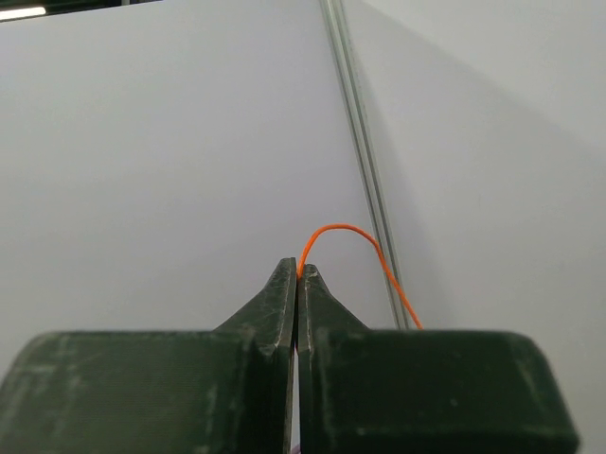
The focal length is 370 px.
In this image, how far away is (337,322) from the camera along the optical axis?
0.278 ft

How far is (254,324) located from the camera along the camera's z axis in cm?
8.2

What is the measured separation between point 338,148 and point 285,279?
0.715 metres

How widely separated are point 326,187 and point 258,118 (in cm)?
20.3

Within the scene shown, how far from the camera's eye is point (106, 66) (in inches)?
24.68

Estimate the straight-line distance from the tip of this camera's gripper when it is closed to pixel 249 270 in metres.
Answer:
0.628

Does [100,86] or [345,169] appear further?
[345,169]

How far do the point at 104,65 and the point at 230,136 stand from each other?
0.786ft

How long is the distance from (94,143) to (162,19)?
25.0cm

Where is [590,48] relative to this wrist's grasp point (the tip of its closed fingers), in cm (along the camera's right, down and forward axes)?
(32.4, -21.8, 26.3)

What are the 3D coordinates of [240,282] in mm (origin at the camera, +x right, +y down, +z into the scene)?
(-132, 114, 758)

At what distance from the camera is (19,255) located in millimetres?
616

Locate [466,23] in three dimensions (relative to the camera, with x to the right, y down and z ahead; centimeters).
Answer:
(23.1, -29.0, 52.3)

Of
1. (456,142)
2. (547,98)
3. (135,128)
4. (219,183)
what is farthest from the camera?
(219,183)

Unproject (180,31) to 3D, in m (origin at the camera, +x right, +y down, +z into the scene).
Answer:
(-0.223, -0.351, 0.661)

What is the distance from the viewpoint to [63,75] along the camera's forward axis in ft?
1.993

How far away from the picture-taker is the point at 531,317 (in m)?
0.603

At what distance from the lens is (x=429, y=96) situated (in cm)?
62.6

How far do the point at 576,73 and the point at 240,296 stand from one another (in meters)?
0.647

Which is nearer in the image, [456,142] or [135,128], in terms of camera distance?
[456,142]

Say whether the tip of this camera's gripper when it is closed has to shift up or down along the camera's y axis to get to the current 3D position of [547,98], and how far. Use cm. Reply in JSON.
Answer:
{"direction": "up", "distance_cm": 18.1}

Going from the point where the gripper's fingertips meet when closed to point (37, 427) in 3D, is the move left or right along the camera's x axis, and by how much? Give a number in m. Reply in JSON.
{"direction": "left", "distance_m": 0.018}

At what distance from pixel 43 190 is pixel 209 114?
31.1 centimetres

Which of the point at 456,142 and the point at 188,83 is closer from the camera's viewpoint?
the point at 456,142

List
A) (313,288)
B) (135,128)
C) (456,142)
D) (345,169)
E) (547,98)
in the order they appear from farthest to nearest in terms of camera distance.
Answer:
(345,169) > (135,128) > (456,142) > (547,98) > (313,288)

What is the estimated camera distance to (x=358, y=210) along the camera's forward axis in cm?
84.0

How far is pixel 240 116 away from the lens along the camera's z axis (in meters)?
0.717
